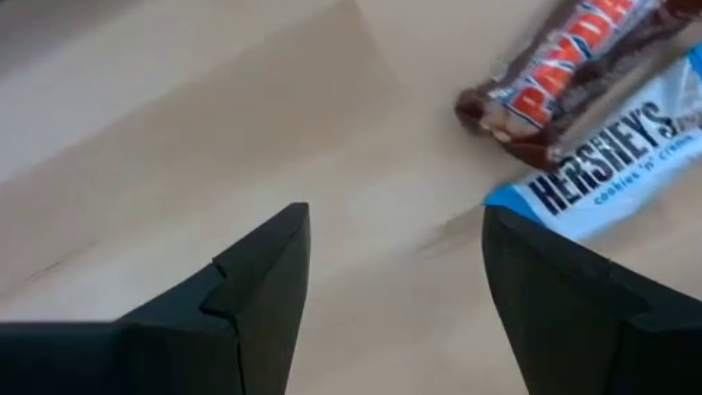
OK, so which way does the brown bar at (602, 39) need to be slid to line up with the gripper, left or right in this view?
Left
Within the camera frame, is the brown bar at (602, 39) situated up or down from the blue-and-white bar at (632, 143)?
Up
left or right: which way must the blue-and-white bar at (632, 143) be moved to line up with the gripper?
Left
